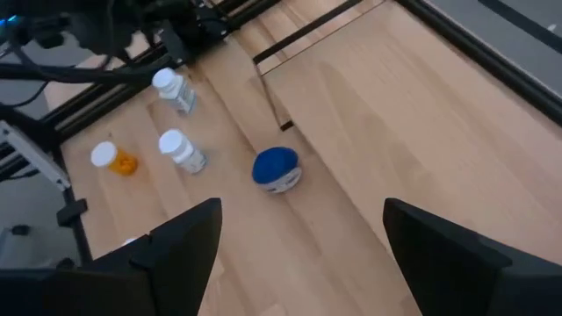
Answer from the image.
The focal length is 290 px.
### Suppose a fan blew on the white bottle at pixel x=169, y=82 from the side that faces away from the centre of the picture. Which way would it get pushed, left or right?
right

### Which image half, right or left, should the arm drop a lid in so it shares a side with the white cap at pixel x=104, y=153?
left

